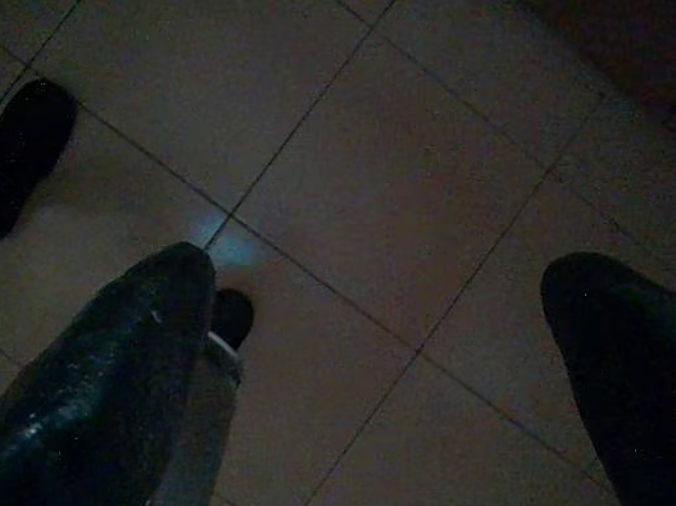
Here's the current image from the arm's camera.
Operator: Give me the range from the camera to the point at (82, 82).
(A) 61cm (B) 113cm
Robot: A
Operator: The point at (650, 445) or the point at (468, 165), farther from camera?
(A) the point at (650, 445) (B) the point at (468, 165)
Robot: B
Operator: Quick one: depth of the point at (468, 448)?
(A) 16cm (B) 26cm (C) 70cm (D) 43cm
Robot: C
Operator: i need the depth for the point at (270, 324)
(A) 98cm (B) 66cm
Robot: B
Operator: Could you work out the distance between the point at (270, 324) and the point at (650, 445)?
(A) 123cm (B) 60cm (C) 30cm (D) 14cm
Robot: B
Operator: How far is the point at (207, 236) from where the picture was taken?
(A) 134cm (B) 65cm (C) 32cm
Robot: B
